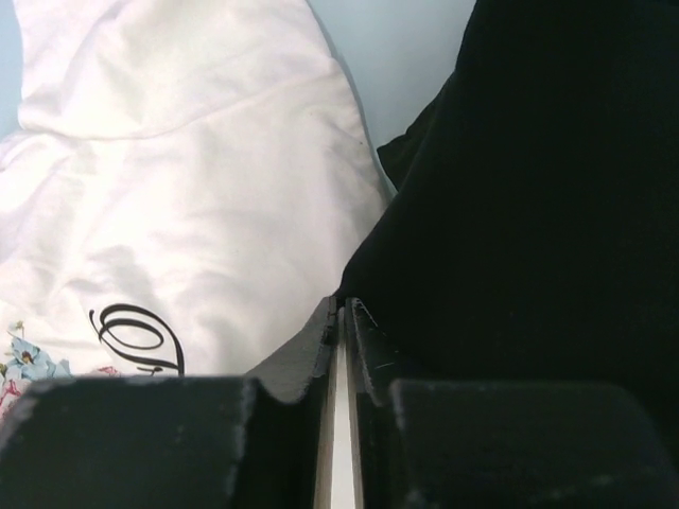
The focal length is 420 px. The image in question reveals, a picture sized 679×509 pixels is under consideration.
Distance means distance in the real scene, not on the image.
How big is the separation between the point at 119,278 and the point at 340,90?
0.187m

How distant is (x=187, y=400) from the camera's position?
0.108 feet

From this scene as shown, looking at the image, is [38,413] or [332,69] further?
[332,69]

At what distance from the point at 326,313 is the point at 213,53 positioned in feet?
0.665

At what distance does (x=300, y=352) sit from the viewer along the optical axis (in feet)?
0.303

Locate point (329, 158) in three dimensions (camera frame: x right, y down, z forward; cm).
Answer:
(-0.9, -5.7, 24.1)

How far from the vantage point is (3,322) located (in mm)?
297

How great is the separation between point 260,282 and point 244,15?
160mm

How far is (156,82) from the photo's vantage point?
0.257m

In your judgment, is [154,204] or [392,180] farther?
[154,204]

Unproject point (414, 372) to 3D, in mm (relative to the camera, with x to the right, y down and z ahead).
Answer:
(14, 23, 81)

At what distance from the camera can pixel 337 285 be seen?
249 millimetres

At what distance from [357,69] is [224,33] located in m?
0.084

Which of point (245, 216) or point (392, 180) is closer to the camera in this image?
point (392, 180)

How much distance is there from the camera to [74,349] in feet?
0.949

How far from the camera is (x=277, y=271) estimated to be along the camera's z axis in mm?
255

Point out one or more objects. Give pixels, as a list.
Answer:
- dark t-shirt (532,159)

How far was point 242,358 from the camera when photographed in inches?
10.29
